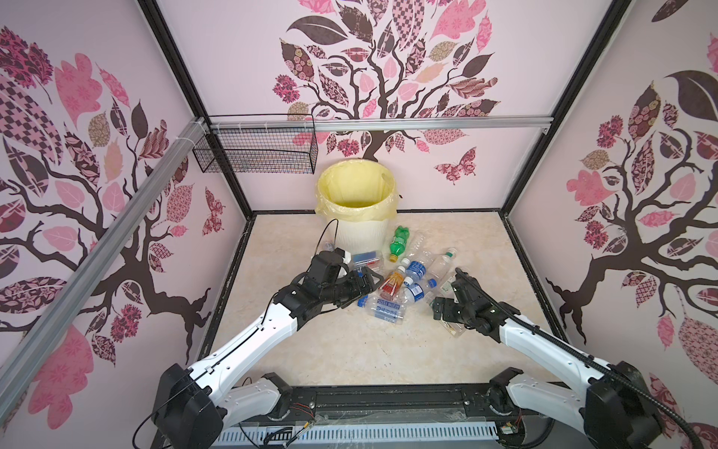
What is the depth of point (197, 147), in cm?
84.1
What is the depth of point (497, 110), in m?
0.933
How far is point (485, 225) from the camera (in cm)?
122.3
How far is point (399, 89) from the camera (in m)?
0.879
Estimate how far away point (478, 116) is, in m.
0.955
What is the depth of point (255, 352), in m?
0.465
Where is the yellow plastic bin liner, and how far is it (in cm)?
(350, 190), 107.9 cm
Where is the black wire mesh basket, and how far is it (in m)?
(207, 164), 0.900 m
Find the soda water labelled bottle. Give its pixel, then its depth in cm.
(388, 311), 87.4 cm
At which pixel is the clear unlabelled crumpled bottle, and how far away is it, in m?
(417, 247), 1.047 m
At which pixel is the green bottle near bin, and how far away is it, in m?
(401, 235), 1.093 m
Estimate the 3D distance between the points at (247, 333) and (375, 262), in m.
0.589
